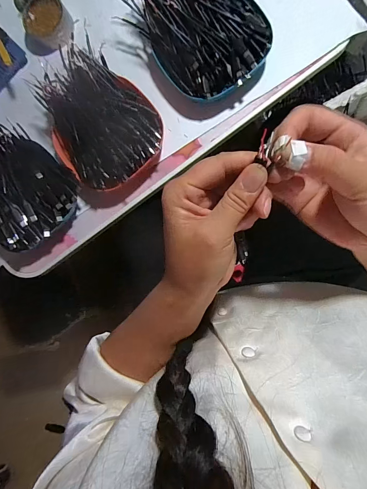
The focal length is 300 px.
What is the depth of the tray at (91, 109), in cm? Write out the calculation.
Edges: (61, 51), (153, 158)
Actual span ~ 18.7 cm
Apparent span = sqrt((153 - 61)**2 + (158 - 51)**2) = 141 px
Distance from the camera = focal length * actual span / apparent span = 300 * 18.7 / 141 = 39.8 cm
